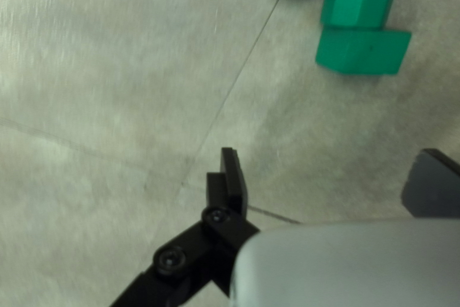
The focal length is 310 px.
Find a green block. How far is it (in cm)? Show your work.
Pixel: (365, 52)
Edges: (362, 74), (364, 30)
Apparent size = sqrt((364 - 362)**2 + (74 - 30)**2) = 44 px
Real size ~ 2.7 cm
Depth = focal length * real size / apparent size = 310 * 2.7 / 44 = 19.0 cm
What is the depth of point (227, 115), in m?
0.243
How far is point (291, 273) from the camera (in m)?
0.070
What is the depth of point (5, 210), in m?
0.266
